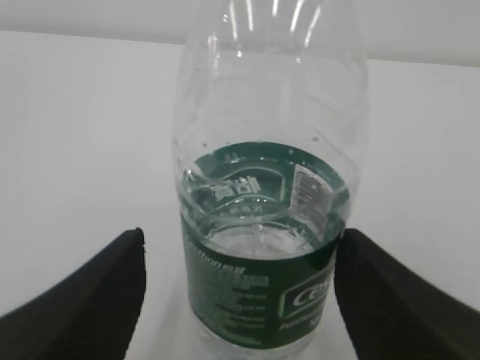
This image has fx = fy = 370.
Please state the horizontal and vertical adjustment that aligns the gripper's axis with the green label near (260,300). 0.3 inches right and 0.7 inches down
